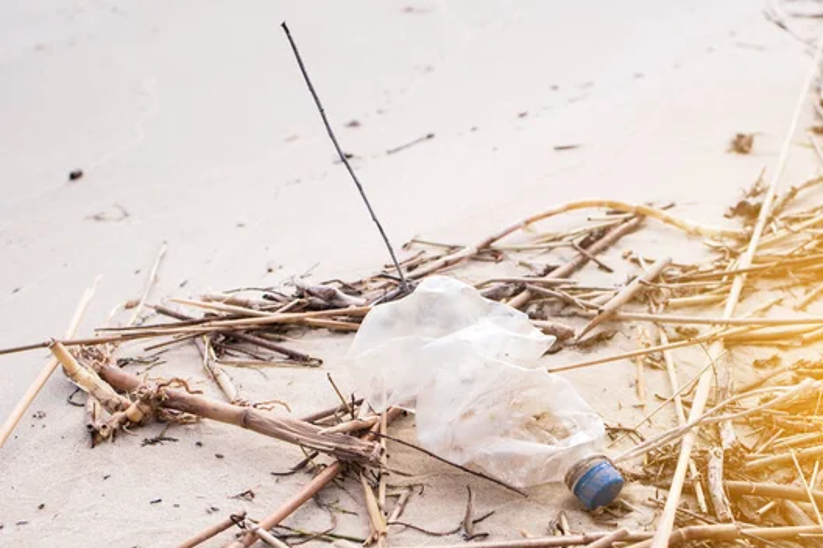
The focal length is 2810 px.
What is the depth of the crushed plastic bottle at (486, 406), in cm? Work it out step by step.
Edge pixels: (352, 340), (623, 481)
Actual span ≈ 16.1 cm
Span in the image = √((623 − 352)² + (481 − 340)²) = 305 px
Distance = focal length × actual span ÷ span in the image = 2810 × 16.1 ÷ 305 = 148.3 cm
